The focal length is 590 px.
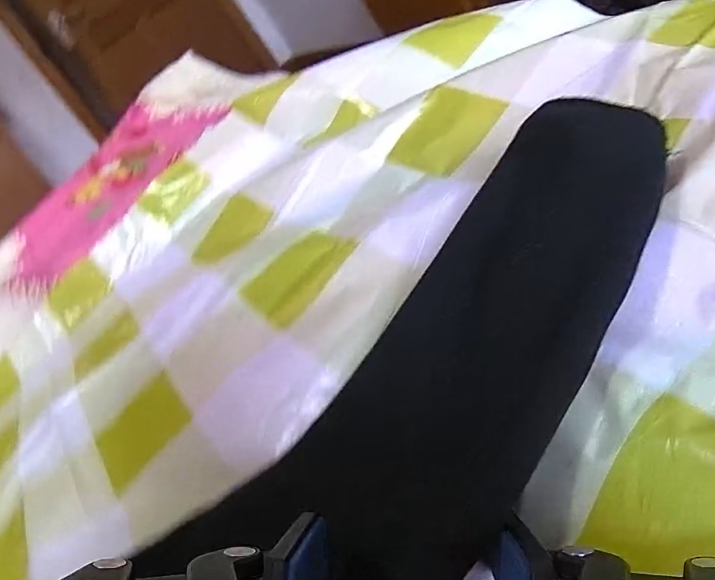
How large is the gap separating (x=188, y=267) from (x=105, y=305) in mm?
92

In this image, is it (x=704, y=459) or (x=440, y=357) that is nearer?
(x=704, y=459)

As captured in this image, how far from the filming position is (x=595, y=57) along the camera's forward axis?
27.3 centimetres

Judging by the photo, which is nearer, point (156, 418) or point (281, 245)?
point (156, 418)

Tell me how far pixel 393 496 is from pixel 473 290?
76mm

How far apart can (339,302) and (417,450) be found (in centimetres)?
11.6

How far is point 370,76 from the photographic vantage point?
41.4 centimetres

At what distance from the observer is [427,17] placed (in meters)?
1.123

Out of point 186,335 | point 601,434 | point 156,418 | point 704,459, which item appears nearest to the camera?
point 704,459

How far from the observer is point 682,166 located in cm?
18.3

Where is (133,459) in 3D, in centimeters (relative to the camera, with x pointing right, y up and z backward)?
(-10.4, -7.4, -25.2)

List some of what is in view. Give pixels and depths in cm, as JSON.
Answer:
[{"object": "garment", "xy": [514, 326], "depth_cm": 15.8}]

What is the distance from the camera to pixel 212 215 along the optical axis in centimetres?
41.4

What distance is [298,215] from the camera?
339 millimetres

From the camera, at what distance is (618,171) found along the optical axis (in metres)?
0.182

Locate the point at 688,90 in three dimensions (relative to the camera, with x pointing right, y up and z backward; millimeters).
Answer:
(132, 88, -209)

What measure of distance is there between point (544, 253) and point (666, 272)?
0.038m

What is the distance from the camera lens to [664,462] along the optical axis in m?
0.122
